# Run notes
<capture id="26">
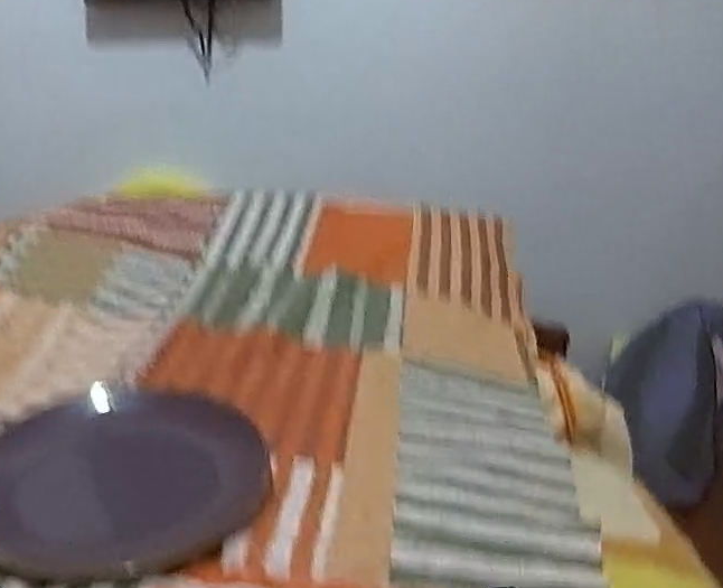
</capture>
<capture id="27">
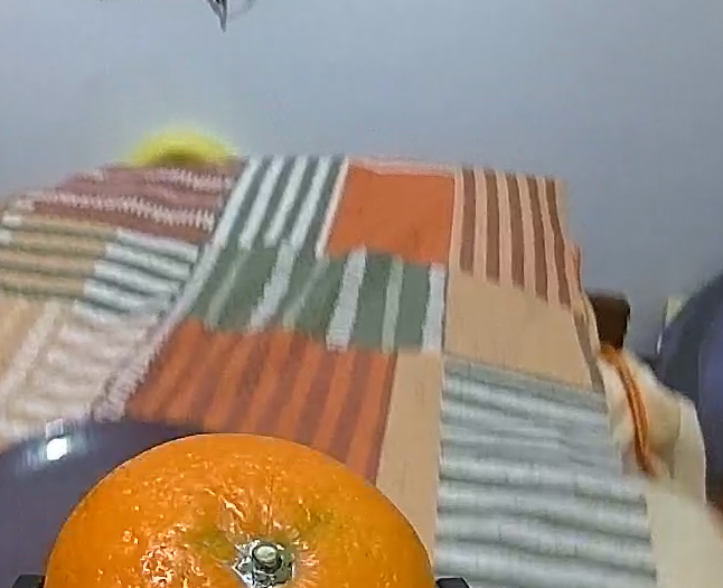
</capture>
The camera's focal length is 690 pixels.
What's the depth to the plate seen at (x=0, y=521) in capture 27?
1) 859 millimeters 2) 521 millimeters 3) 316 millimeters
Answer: 3) 316 millimeters
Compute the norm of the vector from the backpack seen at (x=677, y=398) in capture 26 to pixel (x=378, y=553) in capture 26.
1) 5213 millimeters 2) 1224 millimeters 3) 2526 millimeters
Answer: 2) 1224 millimeters
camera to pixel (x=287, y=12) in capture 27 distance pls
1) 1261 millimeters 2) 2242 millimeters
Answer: 1) 1261 millimeters
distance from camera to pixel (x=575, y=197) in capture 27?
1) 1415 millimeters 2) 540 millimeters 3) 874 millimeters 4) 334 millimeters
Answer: 1) 1415 millimeters
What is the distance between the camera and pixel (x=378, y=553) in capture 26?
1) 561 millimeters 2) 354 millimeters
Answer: 2) 354 millimeters
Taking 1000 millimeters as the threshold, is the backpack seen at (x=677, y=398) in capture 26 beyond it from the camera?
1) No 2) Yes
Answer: 2) Yes
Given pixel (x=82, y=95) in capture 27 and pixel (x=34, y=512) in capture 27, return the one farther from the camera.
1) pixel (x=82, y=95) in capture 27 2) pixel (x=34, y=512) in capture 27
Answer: 1) pixel (x=82, y=95) in capture 27
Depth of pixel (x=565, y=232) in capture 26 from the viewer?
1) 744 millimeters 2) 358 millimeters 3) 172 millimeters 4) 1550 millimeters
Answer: 4) 1550 millimeters
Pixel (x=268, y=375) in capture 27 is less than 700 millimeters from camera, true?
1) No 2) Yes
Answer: 2) Yes
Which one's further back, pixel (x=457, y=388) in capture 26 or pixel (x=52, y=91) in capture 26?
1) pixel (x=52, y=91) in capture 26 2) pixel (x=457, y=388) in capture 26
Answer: 1) pixel (x=52, y=91) in capture 26
